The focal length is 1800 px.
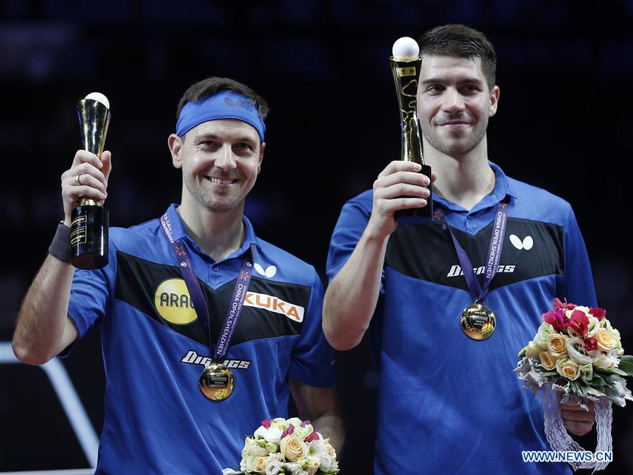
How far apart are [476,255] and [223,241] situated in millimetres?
1001

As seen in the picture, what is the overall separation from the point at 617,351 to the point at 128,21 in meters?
8.07

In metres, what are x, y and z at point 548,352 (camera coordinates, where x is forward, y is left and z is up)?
(5.83, -0.75, -0.37)

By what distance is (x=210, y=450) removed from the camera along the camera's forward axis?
20.0ft

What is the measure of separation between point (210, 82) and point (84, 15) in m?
6.51

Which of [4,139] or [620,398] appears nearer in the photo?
[620,398]

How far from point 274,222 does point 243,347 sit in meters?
5.95

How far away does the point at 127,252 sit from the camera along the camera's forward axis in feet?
21.5

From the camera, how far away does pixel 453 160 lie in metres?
6.75

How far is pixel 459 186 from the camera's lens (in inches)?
267

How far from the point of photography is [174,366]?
6254 mm

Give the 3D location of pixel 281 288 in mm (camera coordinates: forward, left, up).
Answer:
(6801, 133, -192)

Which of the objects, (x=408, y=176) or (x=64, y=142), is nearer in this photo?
(x=408, y=176)

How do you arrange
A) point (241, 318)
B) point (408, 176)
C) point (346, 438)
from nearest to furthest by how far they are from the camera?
point (408, 176) < point (241, 318) < point (346, 438)

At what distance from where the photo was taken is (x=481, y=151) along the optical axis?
22.6 feet

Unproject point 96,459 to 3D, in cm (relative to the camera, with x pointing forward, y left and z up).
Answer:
(840, 103, -104)

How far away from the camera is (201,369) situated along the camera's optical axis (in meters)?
6.27

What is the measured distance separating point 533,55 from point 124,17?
324 cm

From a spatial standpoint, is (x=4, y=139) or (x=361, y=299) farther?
(x=4, y=139)

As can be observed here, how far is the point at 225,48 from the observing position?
44.8 feet

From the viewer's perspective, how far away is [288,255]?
7.19 metres

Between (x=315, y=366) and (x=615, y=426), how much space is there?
302 cm

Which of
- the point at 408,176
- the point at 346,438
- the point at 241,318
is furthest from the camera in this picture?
the point at 346,438
